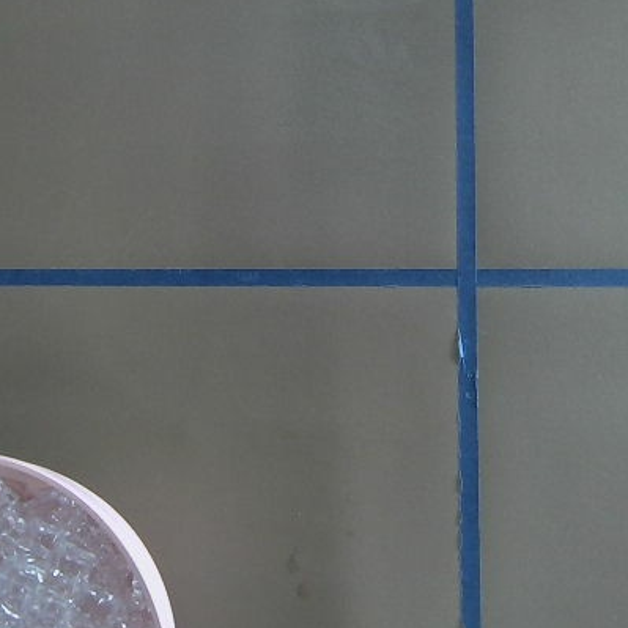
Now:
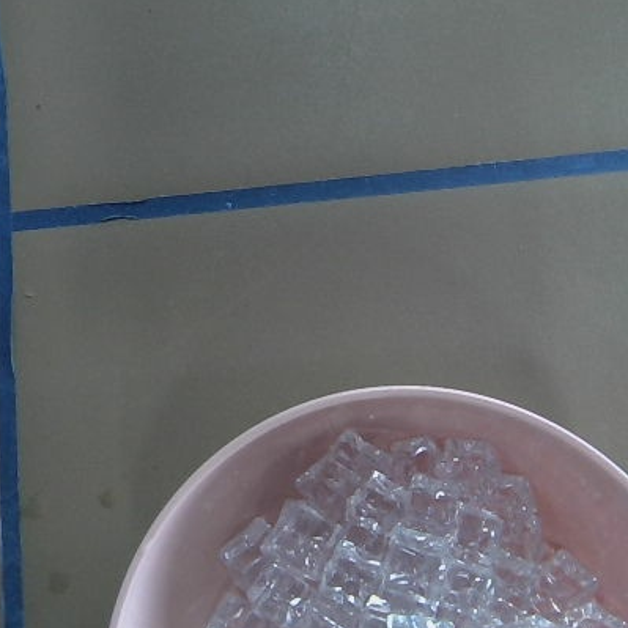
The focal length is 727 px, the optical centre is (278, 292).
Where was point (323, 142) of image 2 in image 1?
[51, 238]
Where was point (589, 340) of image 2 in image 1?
[231, 423]
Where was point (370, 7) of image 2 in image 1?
[104, 131]
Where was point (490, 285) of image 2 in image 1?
[161, 369]
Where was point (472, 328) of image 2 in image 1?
[142, 402]
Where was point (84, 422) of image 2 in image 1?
out of view
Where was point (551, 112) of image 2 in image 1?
[231, 232]
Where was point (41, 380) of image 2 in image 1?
out of view
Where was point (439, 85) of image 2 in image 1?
[147, 201]
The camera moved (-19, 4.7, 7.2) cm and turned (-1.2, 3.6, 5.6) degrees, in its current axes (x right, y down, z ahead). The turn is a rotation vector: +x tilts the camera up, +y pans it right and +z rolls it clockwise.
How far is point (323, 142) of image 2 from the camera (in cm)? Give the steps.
Same point in image 1: (51, 238)
Lens distortion: small
With the camera's turn undone = (51, 238) rotated by (1.2, -3.6, -5.6) degrees = (-6, 247)
Shift in x = -6 - 323 = -329 px
Pixels from centre = -6 - 278 = -284 px
Depth = (focal length × move right - pixels from centre × move ahead) / shift = (727 × (-19) - (-284) × 7.2) / (-329) = (-13813 - (-2044.8)) / (-329) = -11768.2 / (-329) = 35.8 cm
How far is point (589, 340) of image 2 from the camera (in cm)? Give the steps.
Same point in image 1: (231, 423)
Lens distortion: small
With the camera's turn undone = (231, 423) rotated by (1.2, -3.6, -5.6) degrees = (198, 414)
Shift in x = 198 - 589 = -391 px
Pixels from centre = 198 - 278 = -80 px
Depth = (focal length × move right - pixels from centre × move ahead) / shift = (727 × (-19) - (-80) × 7.2) / (-391) = (-13813 - (-576)) / (-391) = -13237 / (-391) = 33.9 cm
